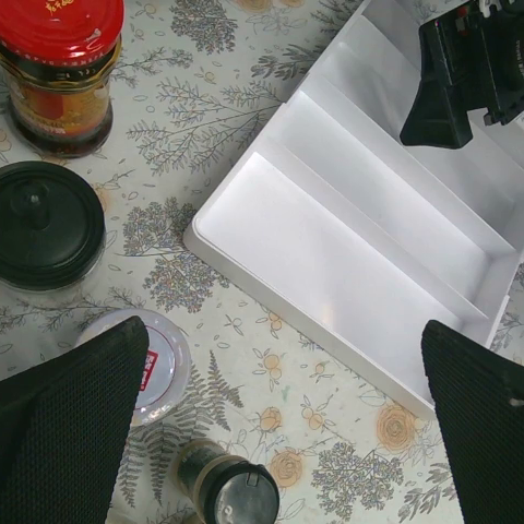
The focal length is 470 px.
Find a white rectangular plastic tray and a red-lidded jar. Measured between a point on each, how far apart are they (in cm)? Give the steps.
White rectangular plastic tray: pixel (369, 231), depth ≈ 42.3 cm
Red-lidded jar: pixel (54, 37), depth ≈ 21.9 cm
Gap across the image ≈ 19.7 cm
Depth gap = 42.3 - 21.9 = 20.4 cm
Distance = √(gap across the image² + depth gap²) = √(19.7² + 20.4²) = 28.4 cm
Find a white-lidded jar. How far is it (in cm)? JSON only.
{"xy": [166, 373], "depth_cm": 24.8}
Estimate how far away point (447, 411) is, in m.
0.13
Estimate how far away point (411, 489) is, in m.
0.40
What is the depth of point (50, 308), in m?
0.32
